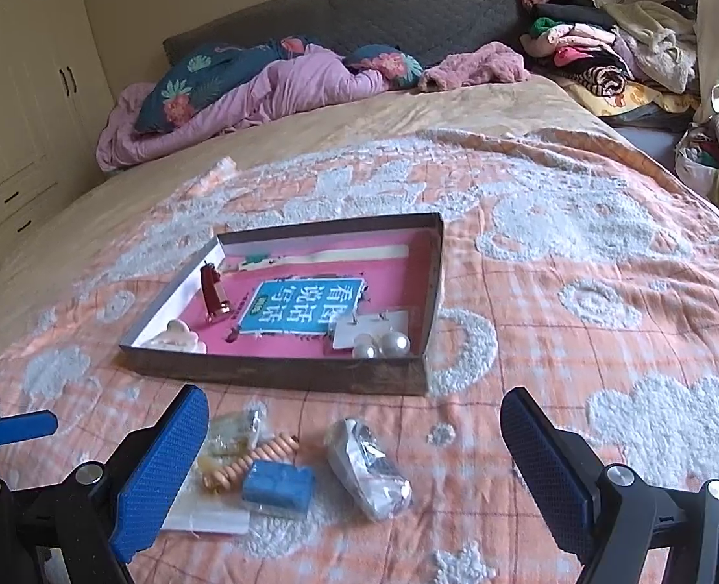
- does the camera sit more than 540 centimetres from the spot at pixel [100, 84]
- No.
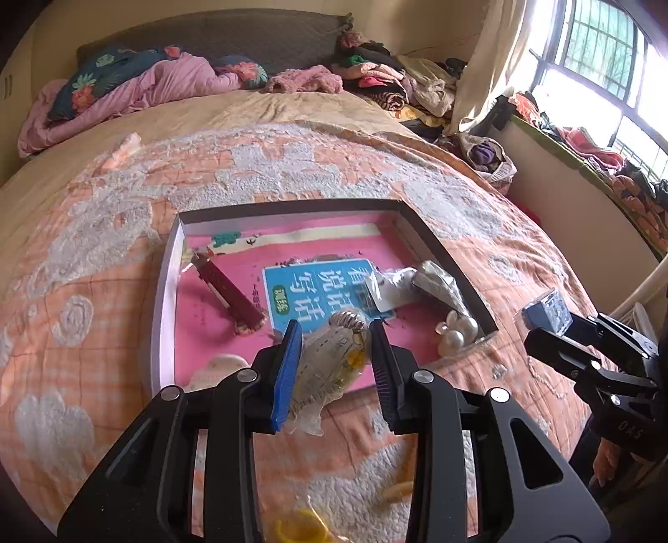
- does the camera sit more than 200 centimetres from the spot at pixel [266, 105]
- No.
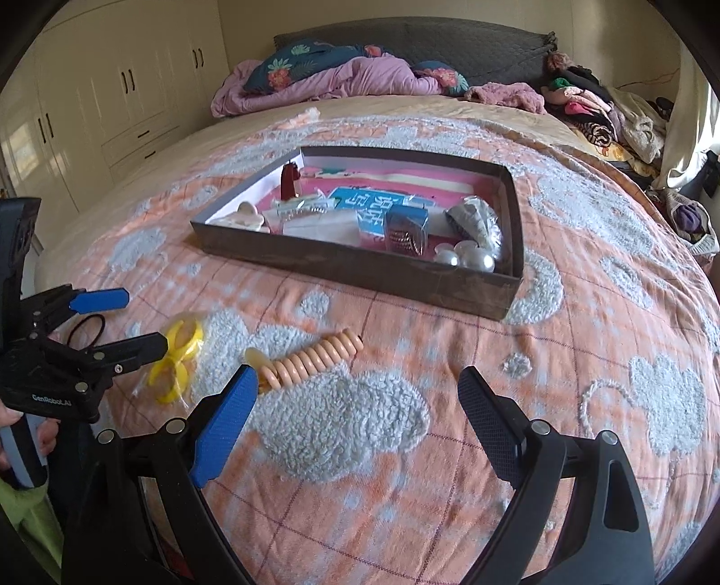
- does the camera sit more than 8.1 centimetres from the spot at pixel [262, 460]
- Yes.
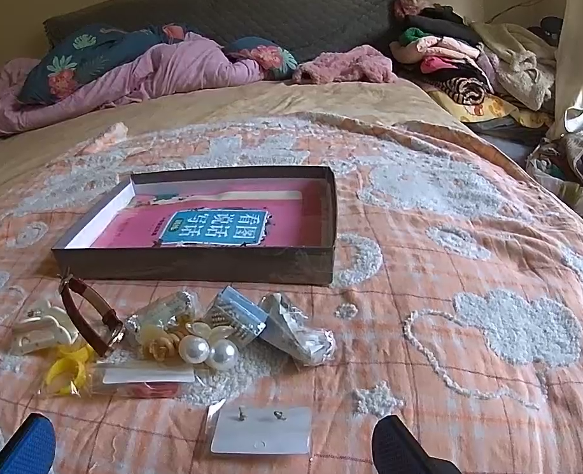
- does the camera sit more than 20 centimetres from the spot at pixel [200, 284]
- Yes.
